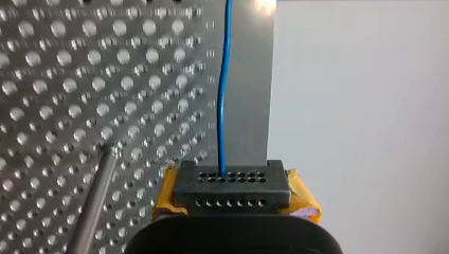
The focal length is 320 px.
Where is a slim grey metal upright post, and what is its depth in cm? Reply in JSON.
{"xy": [95, 203], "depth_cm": 19.2}
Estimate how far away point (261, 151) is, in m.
0.282
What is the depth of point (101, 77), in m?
0.233
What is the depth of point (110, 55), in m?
0.228
